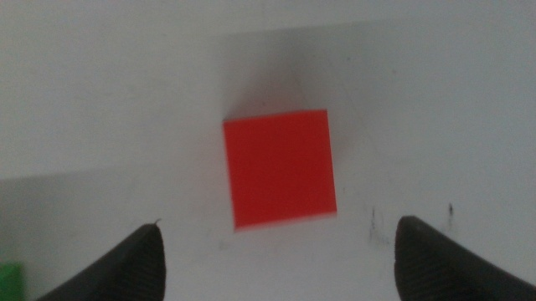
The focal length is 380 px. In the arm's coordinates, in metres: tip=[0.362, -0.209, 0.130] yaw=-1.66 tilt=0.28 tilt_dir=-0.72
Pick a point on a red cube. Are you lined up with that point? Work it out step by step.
Red cube: pixel (280, 167)
Where the gripper would land: (255, 200)
Error right in the image ≈ 0.012 m
Error up in the image ≈ 0.015 m
Image right, in the arm's axes = (cos(yaw), sin(yaw)) = (cos(-1.66), sin(-1.66)) = (-0.089, -0.996)
Image up, in the arm's axes = (-sin(yaw), cos(yaw)) = (0.996, -0.089)
Move = error right * image right + error up * image up = 0.012 * (-0.089, -0.996) + 0.015 * (0.996, -0.089) = (0.014, -0.013) m
Goal = tip + move = (0.362, -0.209) + (0.014, -0.013) = (0.376, -0.222) m
Distance to move = sqrt(0.014^2 + (-0.013)^2) = 0.019 m
Lined up (within 0.02 m)? 0.019 < 0.02, so yes
